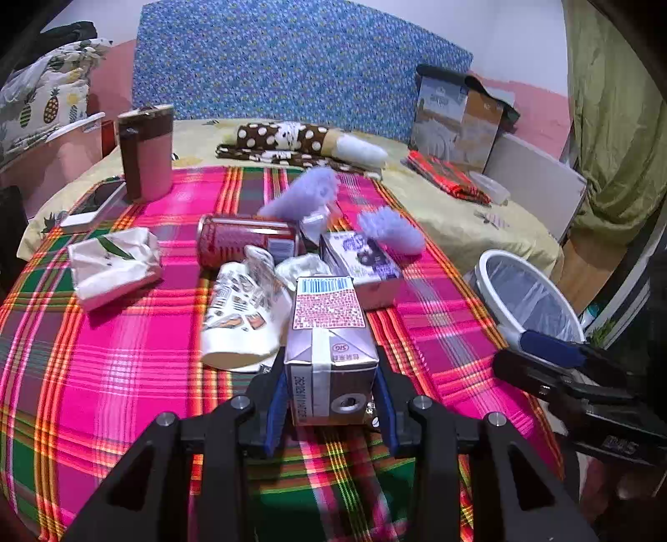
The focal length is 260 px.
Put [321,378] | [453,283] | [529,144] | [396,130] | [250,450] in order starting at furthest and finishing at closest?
[396,130] > [529,144] > [453,283] > [321,378] > [250,450]

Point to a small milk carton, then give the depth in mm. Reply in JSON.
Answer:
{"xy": [329, 346], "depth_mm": 102}

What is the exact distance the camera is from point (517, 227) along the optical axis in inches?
31.72

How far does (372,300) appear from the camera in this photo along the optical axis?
0.21 metres

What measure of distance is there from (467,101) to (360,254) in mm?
1189

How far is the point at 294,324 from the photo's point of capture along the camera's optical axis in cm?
11.3

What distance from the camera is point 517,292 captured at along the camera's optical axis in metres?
0.40

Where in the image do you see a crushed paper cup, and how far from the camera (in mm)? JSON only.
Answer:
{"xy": [241, 317], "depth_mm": 166}

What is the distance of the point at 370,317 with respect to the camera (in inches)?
8.53

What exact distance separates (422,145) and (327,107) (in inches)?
22.28

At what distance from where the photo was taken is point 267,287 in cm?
17.1

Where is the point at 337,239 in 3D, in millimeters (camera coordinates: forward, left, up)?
(233, -6, 44)

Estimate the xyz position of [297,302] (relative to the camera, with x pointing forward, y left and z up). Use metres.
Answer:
(0.128, 0.016, -0.007)

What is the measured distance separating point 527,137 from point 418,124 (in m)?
0.65

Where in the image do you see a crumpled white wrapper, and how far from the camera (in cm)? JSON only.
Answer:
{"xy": [112, 267], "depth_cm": 15.1}

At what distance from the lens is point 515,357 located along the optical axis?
10.9 centimetres

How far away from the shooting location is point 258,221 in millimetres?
203

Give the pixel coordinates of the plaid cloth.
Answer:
[104, 375]

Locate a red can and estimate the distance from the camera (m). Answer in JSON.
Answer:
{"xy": [246, 242], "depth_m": 0.194}

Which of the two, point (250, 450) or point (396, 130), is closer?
point (250, 450)

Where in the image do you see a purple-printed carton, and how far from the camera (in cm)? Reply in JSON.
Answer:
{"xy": [362, 267], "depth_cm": 20.6}

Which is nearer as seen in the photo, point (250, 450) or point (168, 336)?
point (250, 450)

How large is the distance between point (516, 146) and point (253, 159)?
130.5 cm
